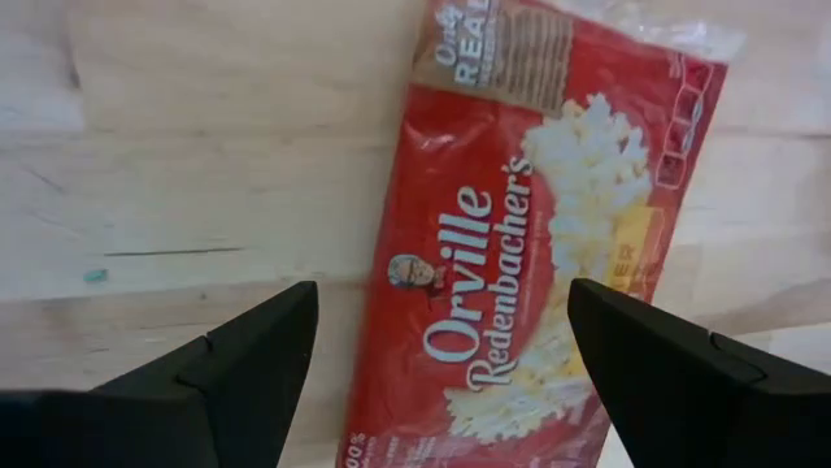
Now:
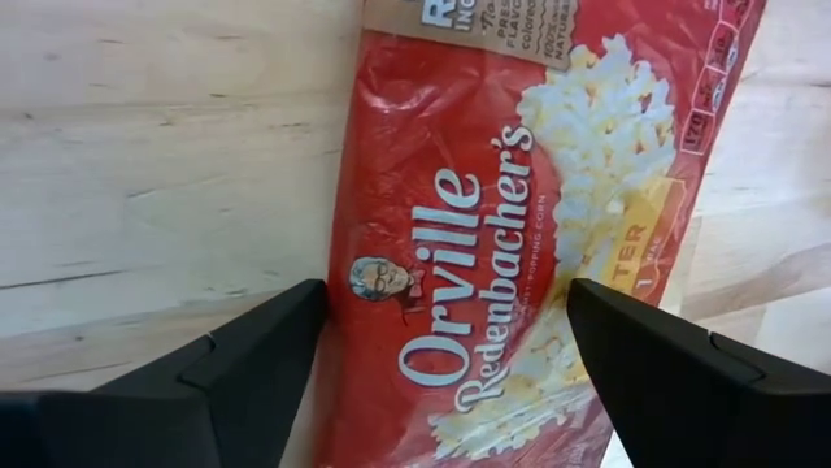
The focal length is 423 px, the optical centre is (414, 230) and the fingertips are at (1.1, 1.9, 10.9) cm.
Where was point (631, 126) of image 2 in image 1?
[612, 162]
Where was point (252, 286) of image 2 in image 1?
[329, 269]
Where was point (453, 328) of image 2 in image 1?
[467, 314]
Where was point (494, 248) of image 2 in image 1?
[500, 251]
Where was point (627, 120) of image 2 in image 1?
[608, 157]
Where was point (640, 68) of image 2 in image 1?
[618, 118]
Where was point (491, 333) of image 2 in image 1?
[498, 321]
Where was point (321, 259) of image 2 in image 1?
[370, 253]
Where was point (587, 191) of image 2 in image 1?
[577, 210]
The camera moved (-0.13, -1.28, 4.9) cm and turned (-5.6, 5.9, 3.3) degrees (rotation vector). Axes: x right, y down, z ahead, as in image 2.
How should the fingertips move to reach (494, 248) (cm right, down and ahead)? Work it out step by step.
Same point in image 1: (500, 251)
Lens distortion: small
Without the rotation = (500, 251) rotated by (5.6, -5.9, -3.3) degrees = (455, 206)
Shift in y = 206 - 248 = -42 px
Pixels from centre = 206 - 230 = -24 px
Depth = (focal length · move down - pixels from centre · move ahead) / shift = (423 · (-1.28) - (-24) · 4.9) / (-42) = (-541.44 - (-117.6)) / (-42) = -423.84 / (-42) = 10.1 cm
Right of the camera = (x - centre x) · depth / focal length = (494 - 414) · 10.1 / 423 = 1.9 cm
Down from the camera = (y - centre y) · depth / focal length = (248 - 230) · 10.1 / 423 = 0.4 cm
Offset = (right, down, depth) - fingertips = (1.9, 0.4, 10.1) - (1.1, 1.9, 10.9) = (0.8, -1.5, -0.8) cm
Between the fingers? maybe
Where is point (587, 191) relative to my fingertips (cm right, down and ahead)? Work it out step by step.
Same point in image 1: (577, 210)
Lens distortion: small
Without the rotation = (577, 210) rotated by (5.6, -5.9, -3.3) degrees = (528, 162)
Shift in x = 528 - 587 = -59 px
Pixels from centre = 528 - 414 = 114 px
Depth = (focal length · move right - pixels from centre · move ahead) / shift = (423 · (-0.13) - 114 · 4.9) / (-59) = (-54.99 - 558.6) / (-59) = -613.59 / (-59) = 10.4 cm
Right of the camera = (x - centre x) · depth / focal length = (587 - 414) · 10.4 / 423 = 4.3 cm
Down from the camera = (y - centre y) · depth / focal length = (191 - 230) · 10.4 / 423 = -1.0 cm
Offset = (right, down, depth) - fingertips = (4.3, -1.0, 10.4) - (1.1, 1.9, 10.9) = (3.2, -2.9, -0.5) cm
Between the fingers? no
